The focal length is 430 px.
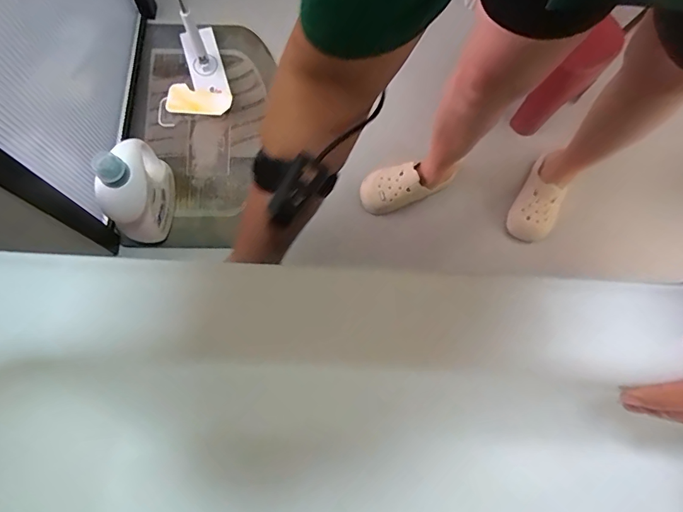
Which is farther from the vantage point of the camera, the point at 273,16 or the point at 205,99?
the point at 273,16

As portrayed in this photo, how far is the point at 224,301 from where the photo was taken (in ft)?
0.976

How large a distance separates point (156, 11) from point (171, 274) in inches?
51.72

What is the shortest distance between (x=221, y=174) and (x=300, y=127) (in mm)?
820

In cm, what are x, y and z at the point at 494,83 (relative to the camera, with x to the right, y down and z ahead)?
(23.9, -27.4, 69.8)

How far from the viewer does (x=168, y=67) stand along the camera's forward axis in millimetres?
1225

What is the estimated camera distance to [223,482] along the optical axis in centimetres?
39.1

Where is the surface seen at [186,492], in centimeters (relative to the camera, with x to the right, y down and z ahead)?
(-14.2, 21.5, 37.9)

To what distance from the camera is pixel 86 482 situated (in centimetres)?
34.8

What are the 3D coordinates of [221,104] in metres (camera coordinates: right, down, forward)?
(-0.337, -0.421, 1.166)

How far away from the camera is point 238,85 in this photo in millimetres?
1196

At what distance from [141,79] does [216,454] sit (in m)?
1.133

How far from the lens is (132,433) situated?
0.366 meters

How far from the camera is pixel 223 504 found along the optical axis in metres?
0.388

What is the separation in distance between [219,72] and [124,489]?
1.112 meters

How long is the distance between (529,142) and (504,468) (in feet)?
3.694

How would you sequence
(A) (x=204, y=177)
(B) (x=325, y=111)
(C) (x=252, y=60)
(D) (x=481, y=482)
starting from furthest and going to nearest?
(C) (x=252, y=60)
(A) (x=204, y=177)
(D) (x=481, y=482)
(B) (x=325, y=111)

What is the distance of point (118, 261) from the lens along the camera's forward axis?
0.276 meters

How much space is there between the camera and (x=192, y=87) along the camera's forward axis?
1.175 meters

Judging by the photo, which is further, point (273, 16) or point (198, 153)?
point (273, 16)

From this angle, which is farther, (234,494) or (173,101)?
(173,101)

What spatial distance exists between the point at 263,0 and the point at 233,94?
1.150ft

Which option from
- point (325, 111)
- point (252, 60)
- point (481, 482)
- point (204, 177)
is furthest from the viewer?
point (252, 60)
